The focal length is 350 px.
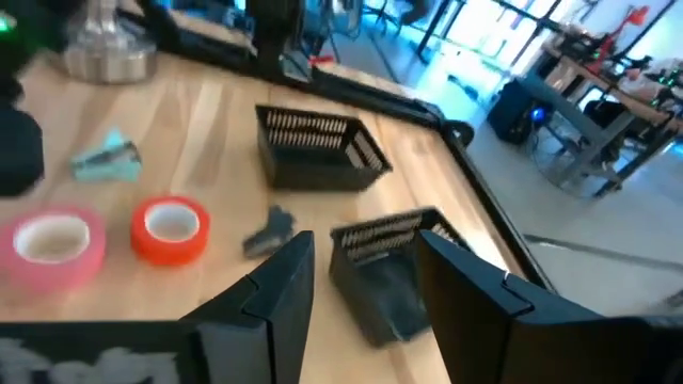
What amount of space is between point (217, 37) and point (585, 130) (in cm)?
332.8

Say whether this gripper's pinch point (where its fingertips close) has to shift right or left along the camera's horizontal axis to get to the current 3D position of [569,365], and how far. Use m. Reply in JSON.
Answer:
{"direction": "right", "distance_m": 0.023}

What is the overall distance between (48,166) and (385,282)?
0.34 metres

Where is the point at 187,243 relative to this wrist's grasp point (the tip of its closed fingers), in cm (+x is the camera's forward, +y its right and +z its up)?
(17.5, -13.5, -2.4)

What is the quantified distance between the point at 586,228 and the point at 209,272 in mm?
3196

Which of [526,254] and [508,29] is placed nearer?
[526,254]

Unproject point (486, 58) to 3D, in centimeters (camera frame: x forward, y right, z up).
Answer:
(420.1, 178.6, 162.0)

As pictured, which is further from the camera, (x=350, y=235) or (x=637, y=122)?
(x=637, y=122)

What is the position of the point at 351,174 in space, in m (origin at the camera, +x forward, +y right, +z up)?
(0.418, 0.015, 0.020)

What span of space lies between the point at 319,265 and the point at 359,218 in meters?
0.10

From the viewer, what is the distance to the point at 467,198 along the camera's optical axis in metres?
0.56

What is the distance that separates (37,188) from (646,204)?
491.8 centimetres

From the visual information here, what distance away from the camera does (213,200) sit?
1.177 feet

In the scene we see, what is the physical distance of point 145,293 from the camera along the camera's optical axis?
0.870 feet

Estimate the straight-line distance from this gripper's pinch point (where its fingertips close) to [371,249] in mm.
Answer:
267

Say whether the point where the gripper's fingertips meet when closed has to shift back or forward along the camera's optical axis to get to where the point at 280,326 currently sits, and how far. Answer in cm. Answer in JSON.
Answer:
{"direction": "back", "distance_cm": 4.4}

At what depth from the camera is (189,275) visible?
289 mm

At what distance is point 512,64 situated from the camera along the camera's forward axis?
4073mm

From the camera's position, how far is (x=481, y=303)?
73 millimetres

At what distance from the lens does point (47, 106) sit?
14.29 inches

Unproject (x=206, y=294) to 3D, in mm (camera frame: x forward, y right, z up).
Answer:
(283, -108, -85)

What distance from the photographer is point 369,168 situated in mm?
419

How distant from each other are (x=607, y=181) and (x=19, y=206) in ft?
14.06

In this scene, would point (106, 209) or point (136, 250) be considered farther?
point (106, 209)

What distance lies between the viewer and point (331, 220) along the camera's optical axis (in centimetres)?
40.3

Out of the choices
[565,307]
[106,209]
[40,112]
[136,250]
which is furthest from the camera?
[40,112]

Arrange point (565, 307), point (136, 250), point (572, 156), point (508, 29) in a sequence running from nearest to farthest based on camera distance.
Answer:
point (565, 307)
point (136, 250)
point (572, 156)
point (508, 29)
